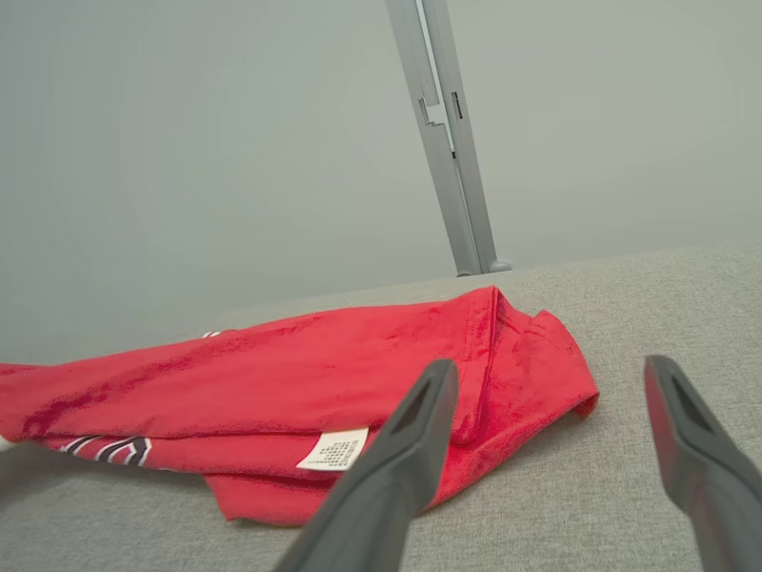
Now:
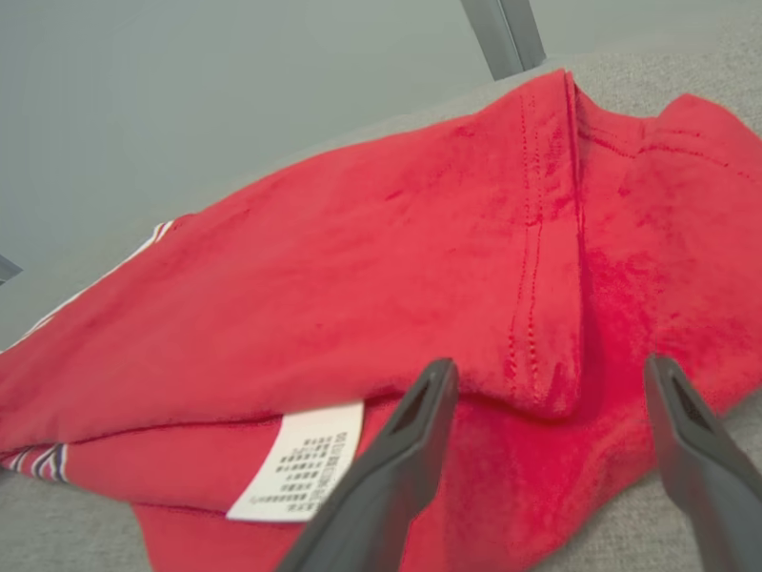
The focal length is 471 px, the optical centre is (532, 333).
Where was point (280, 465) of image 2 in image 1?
[320, 452]
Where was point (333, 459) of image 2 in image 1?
[351, 450]
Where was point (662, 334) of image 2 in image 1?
[514, 408]
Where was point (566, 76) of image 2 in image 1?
[494, 290]
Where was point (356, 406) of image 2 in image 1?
[364, 429]
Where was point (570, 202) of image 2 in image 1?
[486, 352]
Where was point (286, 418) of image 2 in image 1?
[323, 433]
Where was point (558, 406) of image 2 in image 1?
[464, 435]
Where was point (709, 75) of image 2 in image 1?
[573, 299]
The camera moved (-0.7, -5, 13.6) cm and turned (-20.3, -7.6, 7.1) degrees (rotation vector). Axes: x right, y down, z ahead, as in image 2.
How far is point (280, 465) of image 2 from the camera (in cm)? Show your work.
In image 1: (320, 452)
Lens distortion: small
Without the rotation = (320, 452) rotated by (20.3, 7.6, -7.1) degrees = (402, 301)
Shift in y = 301 - 465 = -164 px
Pixels from centre = 301 - 333 = -32 px
Depth = (focal length · move down - pixels from centre · move ahead) / shift = (471 · (-5) - (-32) · 13.6) / (-164) = (-2355 - (-435.2)) / (-164) = -1919.8 / (-164) = 11.7 cm
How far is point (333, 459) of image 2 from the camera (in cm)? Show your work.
In image 1: (351, 450)
Lens distortion: small
Without the rotation = (351, 450) rotated by (20.3, 7.6, -7.1) degrees = (429, 296)
Shift in y = 296 - 459 = -163 px
Pixels from centre = 296 - 333 = -37 px
Depth = (focal length · move down - pixels from centre · move ahead) / shift = (471 · (-5) - (-37) · 13.6) / (-163) = (-2355 - (-503.2)) / (-163) = -1851.8 / (-163) = 11.4 cm
